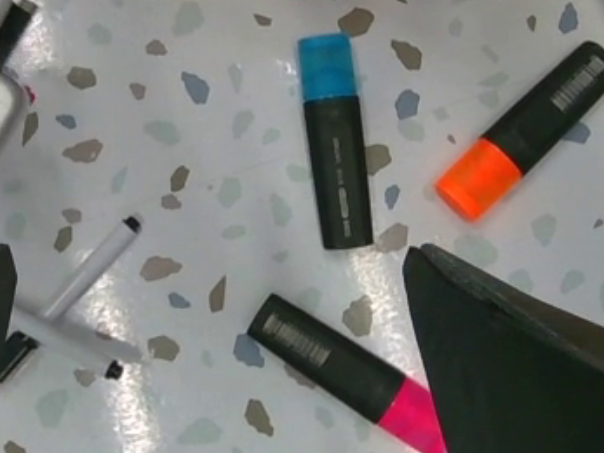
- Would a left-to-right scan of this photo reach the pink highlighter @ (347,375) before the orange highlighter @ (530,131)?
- yes
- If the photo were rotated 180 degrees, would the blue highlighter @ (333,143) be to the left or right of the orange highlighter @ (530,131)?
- right
